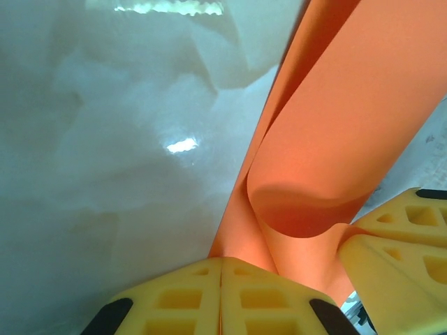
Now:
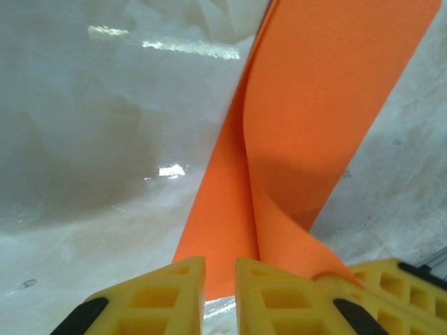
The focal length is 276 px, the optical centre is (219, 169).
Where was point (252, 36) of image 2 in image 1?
[275, 67]
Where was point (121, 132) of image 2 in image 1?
[91, 250]
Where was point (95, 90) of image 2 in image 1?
[32, 216]
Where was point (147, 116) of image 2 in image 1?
[128, 219]
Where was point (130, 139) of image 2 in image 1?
[106, 253]
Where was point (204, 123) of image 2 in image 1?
[212, 198]
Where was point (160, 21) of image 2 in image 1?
[127, 82]
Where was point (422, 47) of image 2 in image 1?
out of view
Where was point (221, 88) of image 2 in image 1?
[233, 149]
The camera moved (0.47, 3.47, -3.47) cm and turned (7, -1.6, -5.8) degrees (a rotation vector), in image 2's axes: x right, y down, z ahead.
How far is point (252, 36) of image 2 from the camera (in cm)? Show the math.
Same point in image 1: (275, 67)
Lens distortion: small
Corrected for the turn = (275, 67) rotated by (-7, 1.6, 5.8) degrees = (289, 110)
Parallax in y = 110 - 36 = 74 px
Pixels from centre = 110 - 169 = -59 px
Depth = (focal length * move down - pixels from centre * move ahead) / parallax = (276 * 3.47 - (-59) * (-3.47)) / 74 = (957.72 - 204.73) / 74 = 752.99 / 74 = 10.2 cm
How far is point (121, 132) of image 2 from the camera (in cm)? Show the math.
Same point in image 1: (91, 250)
Lens distortion: small
Corrected for the turn = (91, 250) rotated by (-7, 1.6, 5.8) degrees = (86, 273)
Parallax in y = 273 - 132 = 141 px
Pixels from centre = 273 - 169 = 104 px
Depth = (focal length * move down - pixels from centre * move ahead) / parallax = (276 * 3.47 - 104 * (-3.47)) / 141 = (957.72 - (-360.88)) / 141 = 1318.6 / 141 = 9.4 cm
